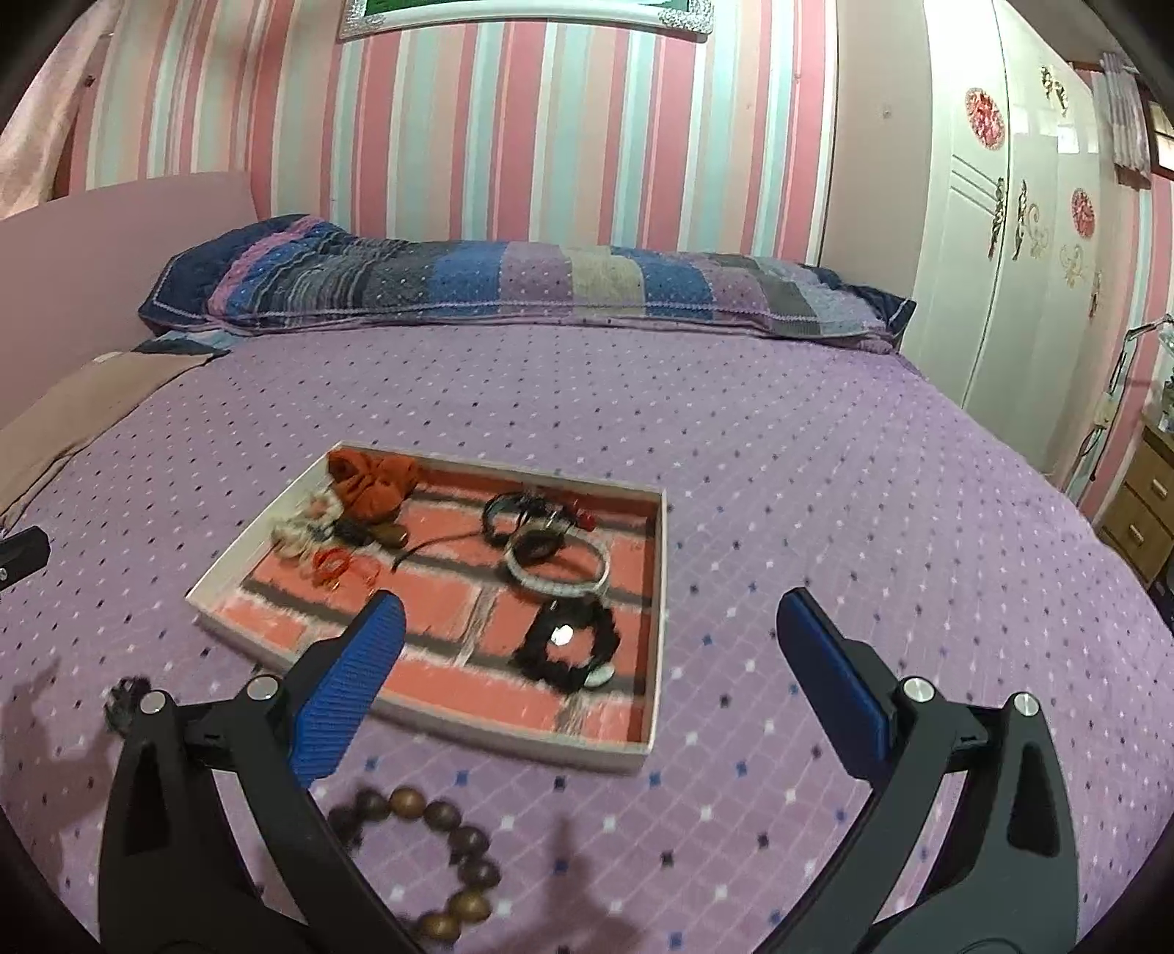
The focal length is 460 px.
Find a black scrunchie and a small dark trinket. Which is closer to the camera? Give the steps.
Black scrunchie: pixel (585, 610), depth ≈ 29.5 cm
Small dark trinket: pixel (442, 816), depth ≈ 16.7 cm
Depths: 16.7 < 29.5
Answer: small dark trinket
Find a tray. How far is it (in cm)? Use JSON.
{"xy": [454, 684], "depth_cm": 25.2}
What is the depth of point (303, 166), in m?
1.199
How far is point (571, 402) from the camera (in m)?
0.608
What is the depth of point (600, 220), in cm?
143.2
